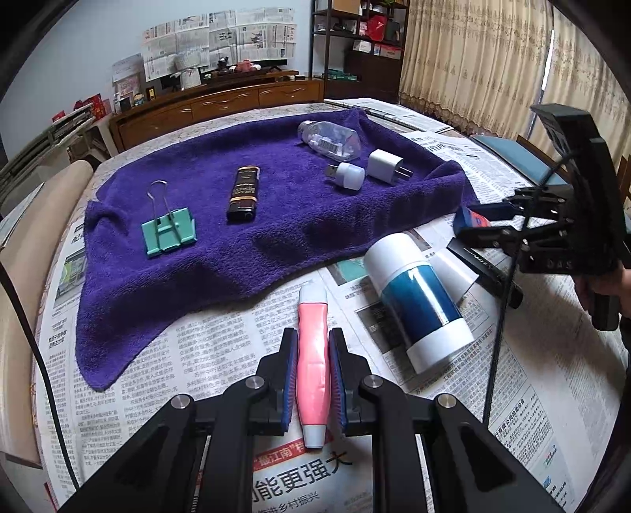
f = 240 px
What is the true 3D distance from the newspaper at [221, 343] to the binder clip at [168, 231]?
98 millimetres

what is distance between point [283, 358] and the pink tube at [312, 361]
20 millimetres

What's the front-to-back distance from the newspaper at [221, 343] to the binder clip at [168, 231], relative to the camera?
33 millimetres

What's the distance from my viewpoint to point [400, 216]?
174 millimetres

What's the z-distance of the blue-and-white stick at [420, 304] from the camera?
110 millimetres

